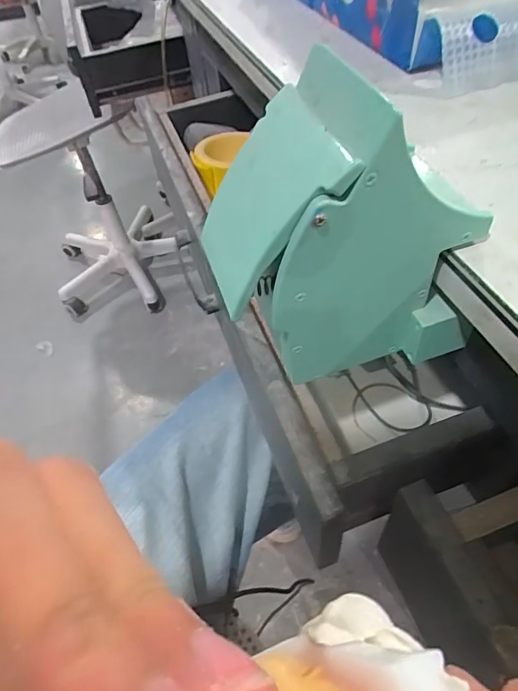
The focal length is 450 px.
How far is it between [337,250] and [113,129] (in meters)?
1.398

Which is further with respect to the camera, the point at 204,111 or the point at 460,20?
the point at 204,111

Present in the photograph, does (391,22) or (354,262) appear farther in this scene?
(391,22)

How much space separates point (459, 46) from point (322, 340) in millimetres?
236

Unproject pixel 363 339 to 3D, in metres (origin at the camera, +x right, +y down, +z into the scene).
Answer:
(0.058, -0.003, 0.252)

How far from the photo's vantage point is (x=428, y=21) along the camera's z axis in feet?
1.042

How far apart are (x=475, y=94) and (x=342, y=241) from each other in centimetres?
21.9

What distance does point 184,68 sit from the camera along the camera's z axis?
81.1 centimetres

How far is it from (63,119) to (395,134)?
1.147 metres

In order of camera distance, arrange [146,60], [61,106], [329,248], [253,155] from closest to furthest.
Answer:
[329,248]
[253,155]
[146,60]
[61,106]

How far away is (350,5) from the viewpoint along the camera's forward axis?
394mm

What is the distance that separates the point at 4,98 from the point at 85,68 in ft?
6.288

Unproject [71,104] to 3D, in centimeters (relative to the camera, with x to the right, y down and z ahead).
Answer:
(-47.4, -60.8, 113.8)

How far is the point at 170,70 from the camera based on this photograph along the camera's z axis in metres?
0.814

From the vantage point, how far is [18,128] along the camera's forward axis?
44.10 inches

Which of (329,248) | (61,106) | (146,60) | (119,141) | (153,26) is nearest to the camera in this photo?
(329,248)

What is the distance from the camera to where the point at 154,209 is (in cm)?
193.7

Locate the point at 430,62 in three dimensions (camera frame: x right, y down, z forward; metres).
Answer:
(0.130, -0.213, 0.341)

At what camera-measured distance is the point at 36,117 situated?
3.620 ft

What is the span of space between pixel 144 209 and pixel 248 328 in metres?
1.361

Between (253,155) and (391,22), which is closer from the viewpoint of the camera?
(253,155)

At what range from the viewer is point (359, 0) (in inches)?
14.96

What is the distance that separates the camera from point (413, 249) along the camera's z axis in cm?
20.7
